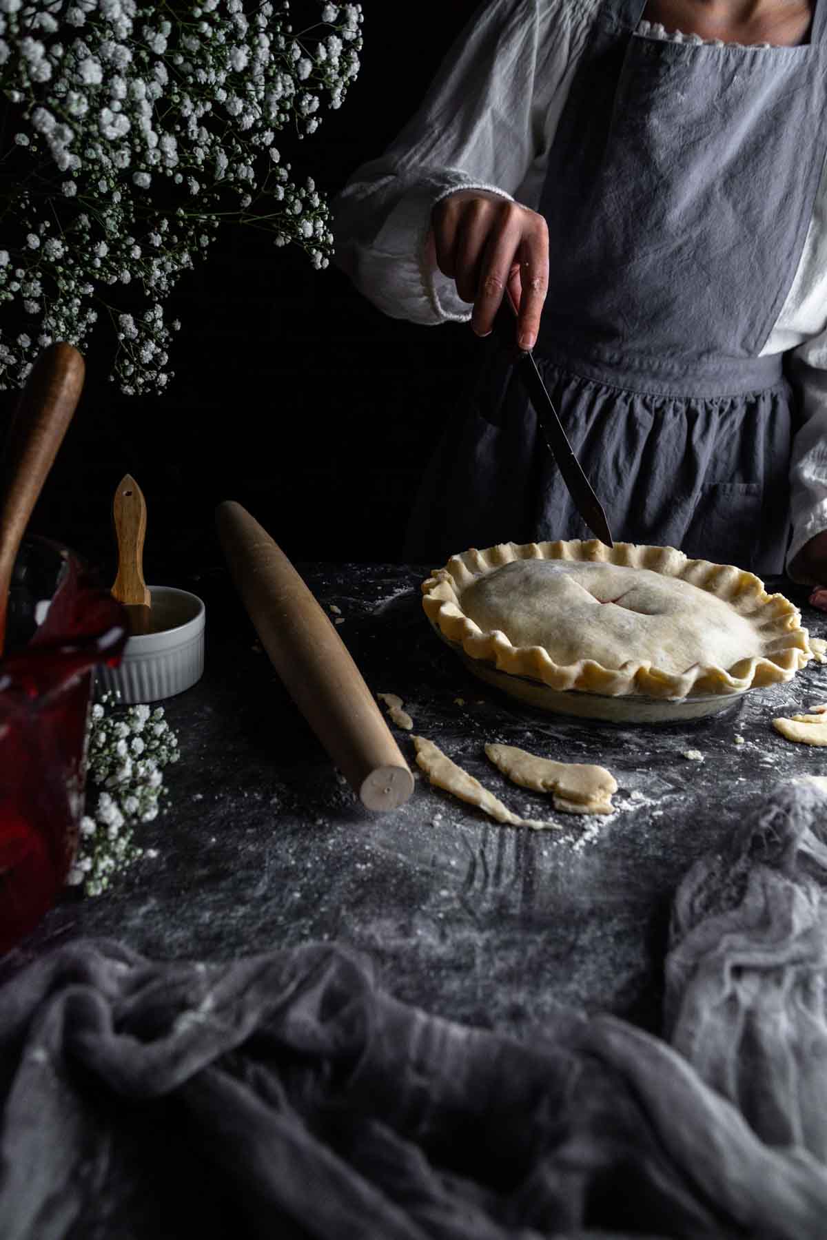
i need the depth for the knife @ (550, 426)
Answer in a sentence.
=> The depth of the knife @ (550, 426) is 37.9in.
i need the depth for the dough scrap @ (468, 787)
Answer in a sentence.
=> The depth of the dough scrap @ (468, 787) is 29.4in.
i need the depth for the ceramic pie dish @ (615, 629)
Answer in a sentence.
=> The depth of the ceramic pie dish @ (615, 629) is 33.4in.
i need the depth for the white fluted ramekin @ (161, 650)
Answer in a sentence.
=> The depth of the white fluted ramekin @ (161, 650) is 31.4in.
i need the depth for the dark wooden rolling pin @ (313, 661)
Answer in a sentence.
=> The depth of the dark wooden rolling pin @ (313, 661) is 30.0in.
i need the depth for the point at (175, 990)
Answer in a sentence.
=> The depth of the point at (175, 990) is 23.3in.
